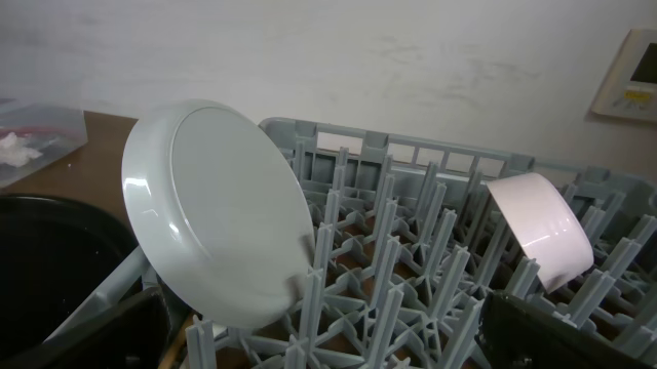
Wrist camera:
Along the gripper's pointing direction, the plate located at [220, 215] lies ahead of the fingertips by 4.6 in.
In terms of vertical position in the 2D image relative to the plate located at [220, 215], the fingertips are further down.
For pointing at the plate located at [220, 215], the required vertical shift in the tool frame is down.
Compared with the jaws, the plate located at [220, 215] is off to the left.
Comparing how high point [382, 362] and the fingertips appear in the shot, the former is lower.
